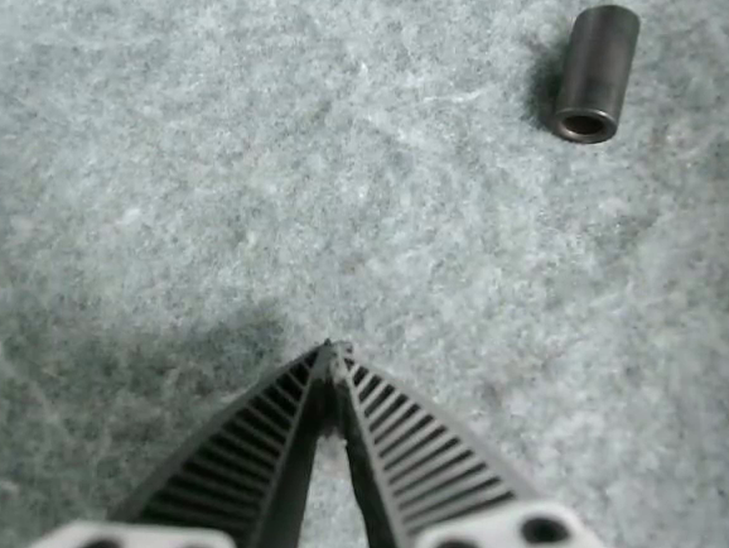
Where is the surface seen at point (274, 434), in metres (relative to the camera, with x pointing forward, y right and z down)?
(0.098, -0.016, 0.028)

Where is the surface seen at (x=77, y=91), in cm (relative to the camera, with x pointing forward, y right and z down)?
(16.7, -8.4, -5.3)

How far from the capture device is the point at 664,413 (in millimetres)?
145

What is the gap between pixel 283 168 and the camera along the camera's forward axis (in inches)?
6.33

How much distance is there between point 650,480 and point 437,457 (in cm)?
8.4

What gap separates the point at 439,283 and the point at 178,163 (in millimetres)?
81

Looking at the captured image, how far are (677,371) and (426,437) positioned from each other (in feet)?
0.295

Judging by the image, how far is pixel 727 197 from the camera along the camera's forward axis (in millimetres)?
157

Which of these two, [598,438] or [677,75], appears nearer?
[598,438]

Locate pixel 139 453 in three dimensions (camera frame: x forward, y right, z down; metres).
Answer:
(0.145, -0.057, 0.046)

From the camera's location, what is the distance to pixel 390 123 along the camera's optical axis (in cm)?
16.3

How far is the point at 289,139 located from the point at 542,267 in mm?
79

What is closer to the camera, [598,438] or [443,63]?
[598,438]

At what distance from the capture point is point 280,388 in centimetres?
10.8

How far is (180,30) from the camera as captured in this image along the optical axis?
0.171 m

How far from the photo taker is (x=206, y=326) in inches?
5.96

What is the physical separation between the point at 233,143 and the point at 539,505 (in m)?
0.127

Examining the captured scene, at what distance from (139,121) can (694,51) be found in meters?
0.162

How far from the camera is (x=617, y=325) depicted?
0.492ft

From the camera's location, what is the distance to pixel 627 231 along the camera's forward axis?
155 mm
